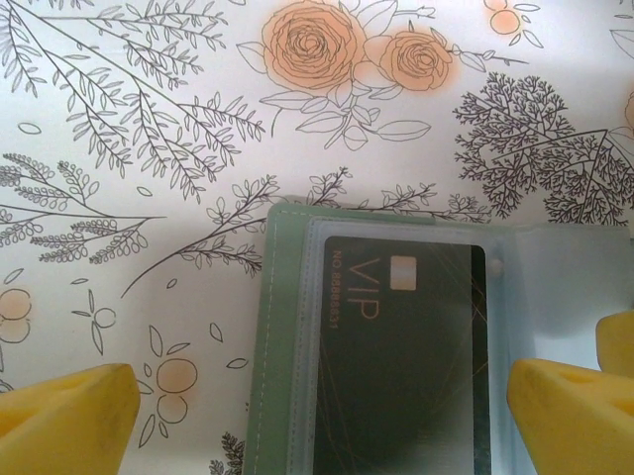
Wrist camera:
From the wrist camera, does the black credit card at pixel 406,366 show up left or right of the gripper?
Right, judging by the image.

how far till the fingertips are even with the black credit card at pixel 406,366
Around 0.021 m forward.

